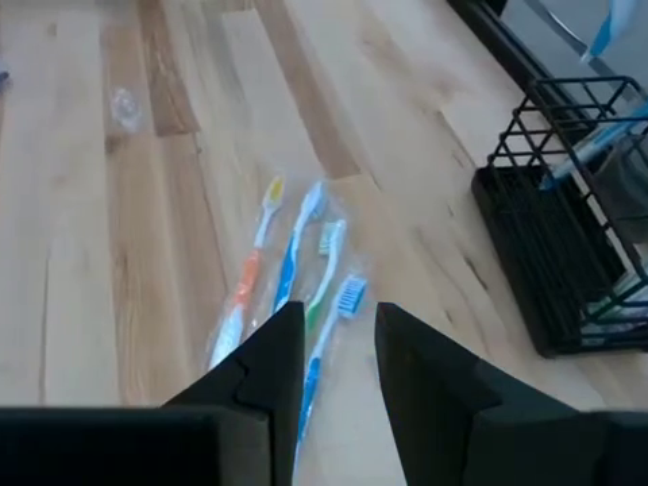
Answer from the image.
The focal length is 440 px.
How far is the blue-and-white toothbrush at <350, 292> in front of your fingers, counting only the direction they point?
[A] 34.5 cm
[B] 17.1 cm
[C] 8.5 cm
B
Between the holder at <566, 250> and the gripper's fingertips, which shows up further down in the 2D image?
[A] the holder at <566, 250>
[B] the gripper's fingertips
B
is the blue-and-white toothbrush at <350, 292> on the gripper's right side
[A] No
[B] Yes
B
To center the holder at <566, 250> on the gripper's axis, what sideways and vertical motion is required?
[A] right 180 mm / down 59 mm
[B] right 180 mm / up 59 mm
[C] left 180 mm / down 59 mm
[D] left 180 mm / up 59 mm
A
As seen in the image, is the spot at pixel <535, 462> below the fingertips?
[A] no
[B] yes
B
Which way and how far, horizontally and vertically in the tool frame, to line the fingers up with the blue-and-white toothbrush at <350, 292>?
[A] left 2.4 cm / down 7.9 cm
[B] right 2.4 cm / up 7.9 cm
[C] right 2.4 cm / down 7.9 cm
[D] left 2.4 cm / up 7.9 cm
C
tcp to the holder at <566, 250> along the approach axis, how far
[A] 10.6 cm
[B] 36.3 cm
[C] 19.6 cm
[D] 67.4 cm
C
